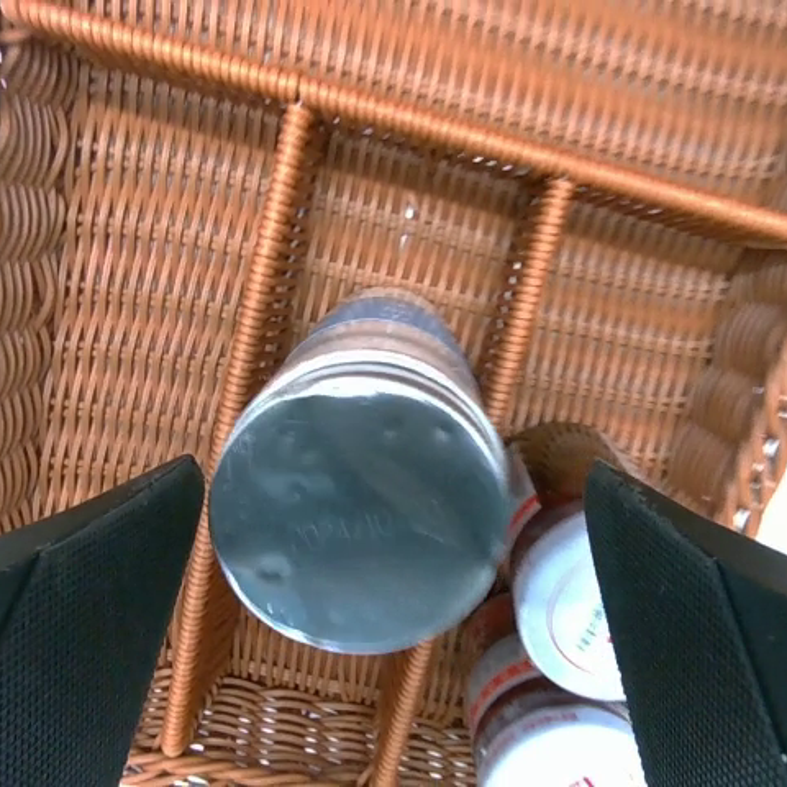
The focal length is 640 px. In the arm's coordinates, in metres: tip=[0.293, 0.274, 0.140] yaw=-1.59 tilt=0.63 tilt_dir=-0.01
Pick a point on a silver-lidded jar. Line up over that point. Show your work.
Silver-lidded jar: at (361, 499)
Spot straight below the gripper: (391, 474)
Gap right in the picture ≈ -0.003 m
Gap up in the picture ≈ 0.007 m (measured in the arm's xy plane; from this camera angle, the point appears below the landing spot)
Picture right, in the arm's axes = (cos(yaw), sin(yaw)) = (cos(-1.59), sin(-1.59)) = (-0.019, -1.000)
Picture up, in the arm's axes = (-sin(yaw), cos(yaw)) = (1.000, -0.019)
Move = gap right × picture right + gap up × picture up = -0.003 × (-0.019, -1.000) + 0.007 × (1.000, -0.019) = (0.007, 0.003) m
New position = tip + move = (0.293, 0.274) + (0.007, 0.003) = (0.300, 0.277) m
Length of the move = √(0.007² + 0.003²) = 0.008 m
Lined up already (within 0.02 m)? 0.008 < 0.02, so yes
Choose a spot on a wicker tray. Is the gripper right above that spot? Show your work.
Wicker tray: at (638, 197)
Spot straight below the gripper: (391, 474)
Gap right in the picture ≈ 0.075 m
Gap up in the picture ≈ 0.065 m
Picture right, in the arm's axes = (cos(yaw), sin(yaw)) = (cos(-1.59), sin(-1.59)) = (-0.019, -1.000)
Picture up, in the arm's axes = (-sin(yaw), cos(yaw)) = (1.000, -0.019)
Move = gap right × picture right + gap up × picture up = 0.075 × (-0.019, -1.000) + 0.065 × (1.000, -0.019) = (0.064, -0.076) m
New position = tip + move = (0.293, 0.274) + (0.064, -0.076) = (0.357, 0.198) m
Length of the move = √(0.064² + (-0.076)²) = 0.099 m
Lined up (within 0.02 m)? 0.099 ≥ 0.02, so no
